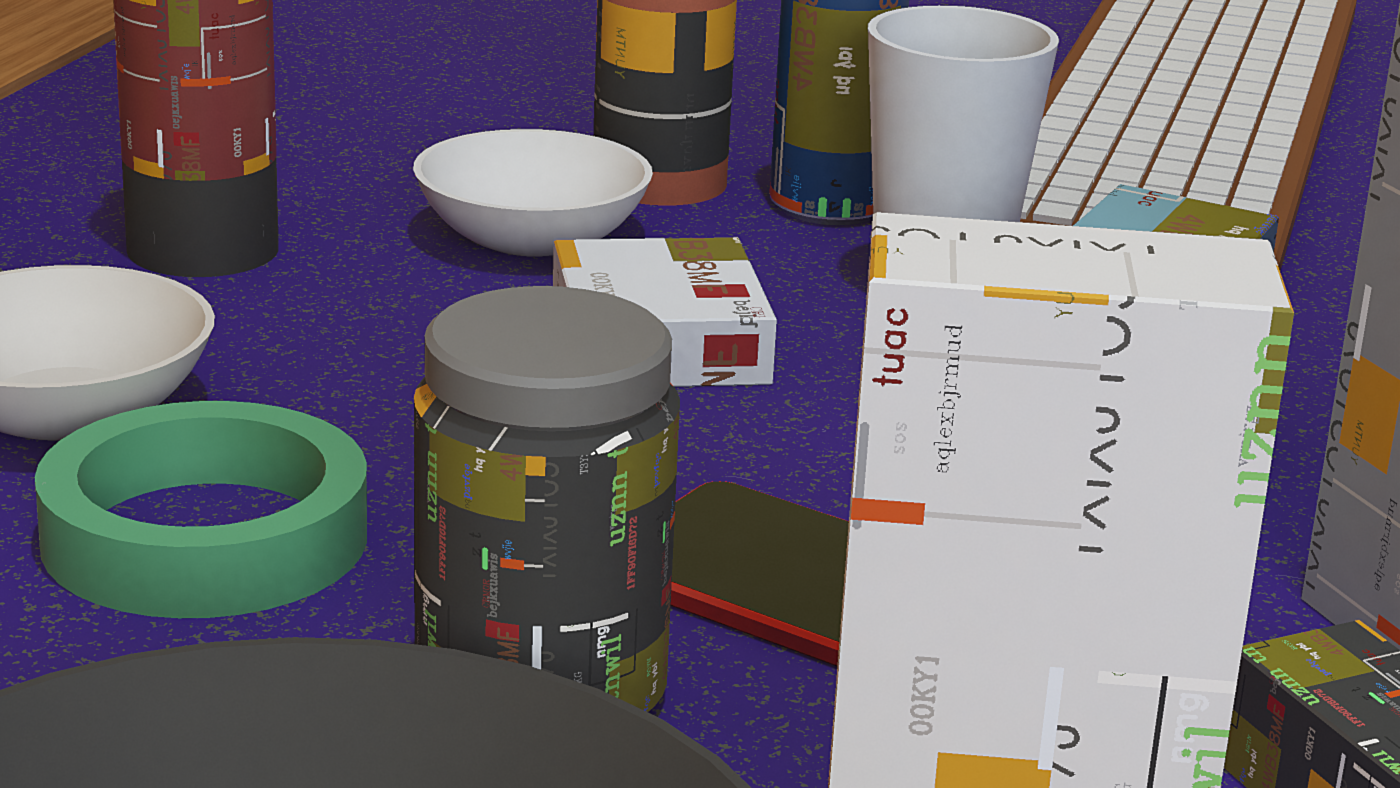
measured depth of the jar @ 548,486 (cm):
65.7
the box @ 686,299 depth (from camera) (cm):
92.4
3D dist the jar @ 548,486 to the bowl @ 92,343 (cm):
30.8
estimated depth of pixel 846,384 (cm):
92.8
est. distance the box @ 686,299 to pixel 846,384 (cm):
6.6
Distance (pixel 657,161, pixel 657,309) (cm):
17.8
